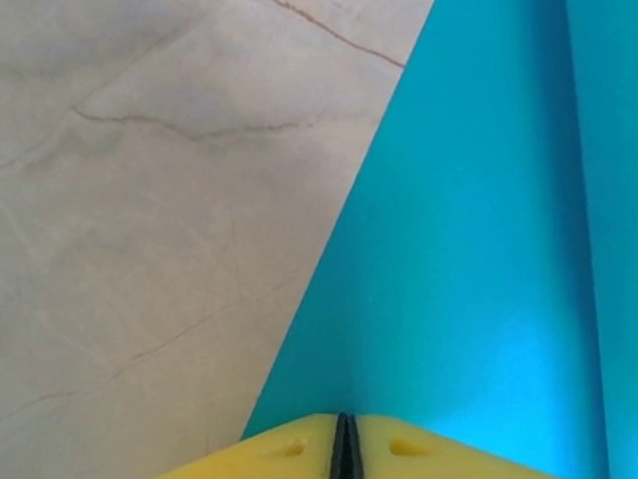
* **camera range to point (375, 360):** 0.09 m
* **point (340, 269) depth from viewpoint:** 0.08 m
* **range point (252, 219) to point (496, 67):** 0.04 m
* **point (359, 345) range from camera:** 0.09 m
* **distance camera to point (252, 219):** 0.08 m
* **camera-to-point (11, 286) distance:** 0.07 m
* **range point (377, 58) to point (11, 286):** 0.05 m
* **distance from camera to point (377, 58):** 0.07 m
